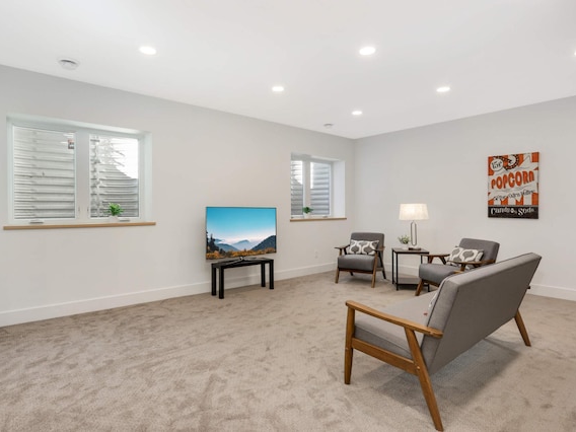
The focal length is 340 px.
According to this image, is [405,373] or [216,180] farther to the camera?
[216,180]

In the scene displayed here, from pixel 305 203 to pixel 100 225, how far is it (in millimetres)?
3571

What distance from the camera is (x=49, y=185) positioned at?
12.1 ft

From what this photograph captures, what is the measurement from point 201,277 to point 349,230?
3.35 metres

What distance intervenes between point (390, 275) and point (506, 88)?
331 cm

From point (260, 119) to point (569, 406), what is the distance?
15.3 feet

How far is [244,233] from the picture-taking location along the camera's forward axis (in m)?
4.81

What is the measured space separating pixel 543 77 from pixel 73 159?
5363mm

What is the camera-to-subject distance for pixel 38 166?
3.61 metres

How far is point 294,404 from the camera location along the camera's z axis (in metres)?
2.06

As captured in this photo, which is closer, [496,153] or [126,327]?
[126,327]

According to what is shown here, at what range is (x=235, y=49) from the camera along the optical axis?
297cm

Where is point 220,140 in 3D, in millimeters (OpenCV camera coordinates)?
(-985, -1097, 4829)

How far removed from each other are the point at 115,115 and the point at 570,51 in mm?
4694

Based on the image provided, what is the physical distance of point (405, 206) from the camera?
5.39 meters

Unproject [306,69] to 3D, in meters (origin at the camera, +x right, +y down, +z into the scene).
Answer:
(0.19, -1.49, 3.43)

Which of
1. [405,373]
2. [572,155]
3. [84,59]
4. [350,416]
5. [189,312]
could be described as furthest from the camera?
[572,155]

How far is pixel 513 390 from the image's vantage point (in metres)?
2.28

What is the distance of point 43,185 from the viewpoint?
3.64 m

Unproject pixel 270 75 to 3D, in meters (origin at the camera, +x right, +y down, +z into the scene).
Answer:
(-0.19, -1.49, 3.55)

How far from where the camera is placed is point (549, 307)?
164 inches

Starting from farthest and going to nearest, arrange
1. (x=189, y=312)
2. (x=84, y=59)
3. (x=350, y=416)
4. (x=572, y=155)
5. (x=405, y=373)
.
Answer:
(x=572, y=155), (x=189, y=312), (x=84, y=59), (x=405, y=373), (x=350, y=416)

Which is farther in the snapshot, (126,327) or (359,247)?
(359,247)
